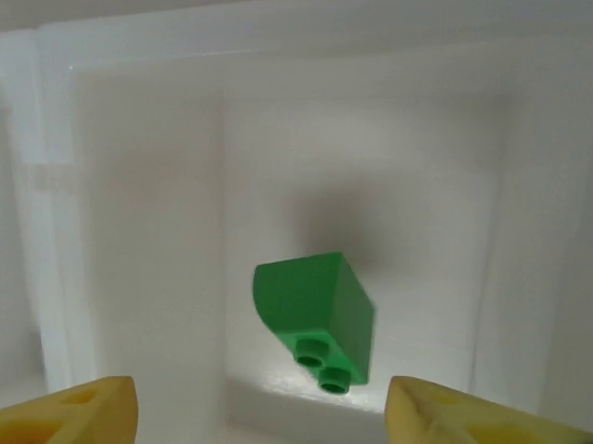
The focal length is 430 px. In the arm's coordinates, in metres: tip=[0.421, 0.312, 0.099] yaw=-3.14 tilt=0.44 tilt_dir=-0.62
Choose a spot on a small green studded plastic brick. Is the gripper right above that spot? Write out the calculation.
Small green studded plastic brick: at (312, 300)
Going straight down, the gripper lands at: (298, 344)
Error right in the image ≈ 0.002 m
Error up in the image ≈ 0.011 m
Image right, in the arm's axes = (cos(yaw), sin(yaw)) = (cos(-3.14), sin(-3.14)) = (-1.000, -0.002)
Image up, in the arm's axes = (-sin(yaw), cos(yaw)) = (0.002, -1.000)
Move = error right × image right + error up × image up = 0.002 × (-1.000, -0.002) + 0.011 × (0.002, -1.000) = (-0.002, -0.011) m
Target = tip + move = (0.421, 0.312) + (-0.002, -0.011) = (0.419, 0.301) m
Length of the move = √((-0.002)² + (-0.011)²) = 0.011 m
Lined up (within 0.02 m)? 0.011 < 0.02, so yes
